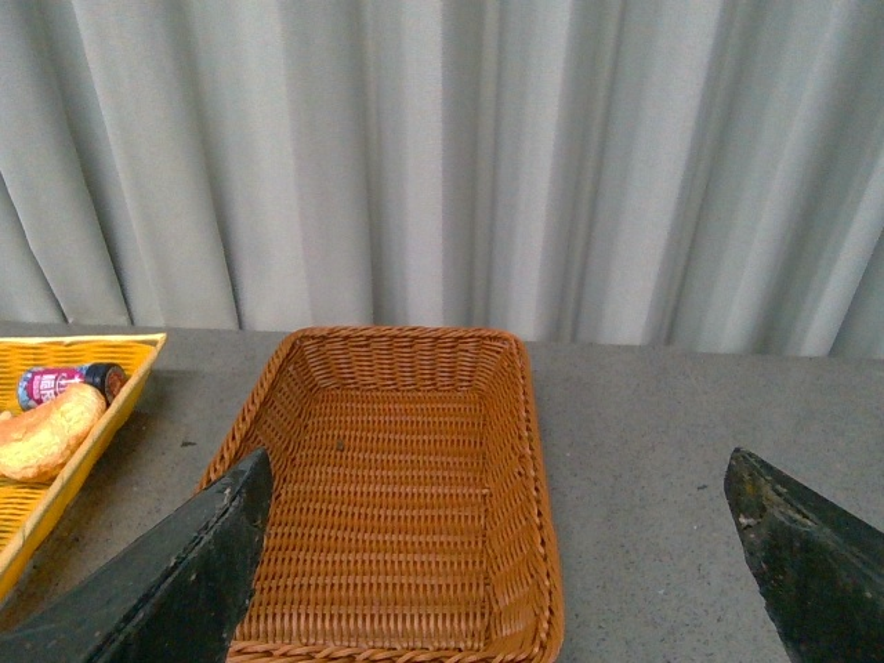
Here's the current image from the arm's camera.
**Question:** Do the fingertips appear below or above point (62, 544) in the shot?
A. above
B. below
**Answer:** A.

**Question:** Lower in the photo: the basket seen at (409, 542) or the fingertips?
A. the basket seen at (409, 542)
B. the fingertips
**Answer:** A.

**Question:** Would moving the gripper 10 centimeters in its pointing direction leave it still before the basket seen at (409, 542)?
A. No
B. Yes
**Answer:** B.

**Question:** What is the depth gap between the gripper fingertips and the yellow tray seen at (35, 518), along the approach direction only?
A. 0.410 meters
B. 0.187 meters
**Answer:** B.

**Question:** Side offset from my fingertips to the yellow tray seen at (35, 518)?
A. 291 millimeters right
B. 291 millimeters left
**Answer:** B.

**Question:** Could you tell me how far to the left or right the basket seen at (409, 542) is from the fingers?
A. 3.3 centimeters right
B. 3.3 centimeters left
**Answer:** B.

